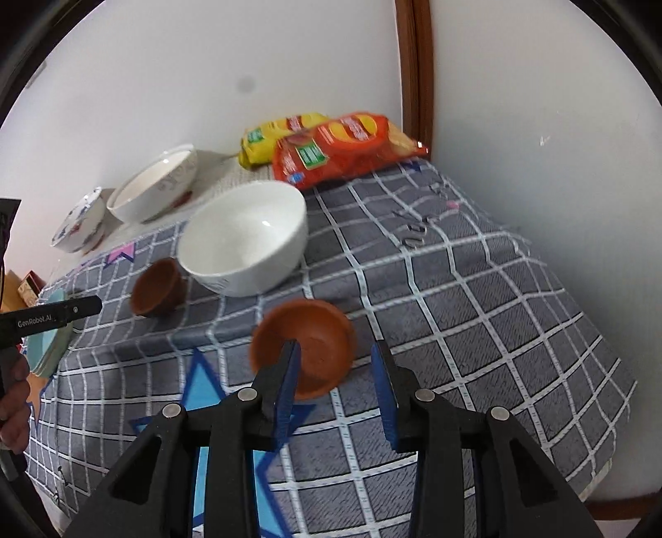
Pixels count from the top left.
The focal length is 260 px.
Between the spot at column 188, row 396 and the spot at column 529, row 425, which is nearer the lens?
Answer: the spot at column 529, row 425
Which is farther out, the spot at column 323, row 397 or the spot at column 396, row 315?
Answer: the spot at column 396, row 315
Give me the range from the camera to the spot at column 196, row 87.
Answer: 0.324 m
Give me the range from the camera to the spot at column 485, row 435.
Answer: 0.052 m
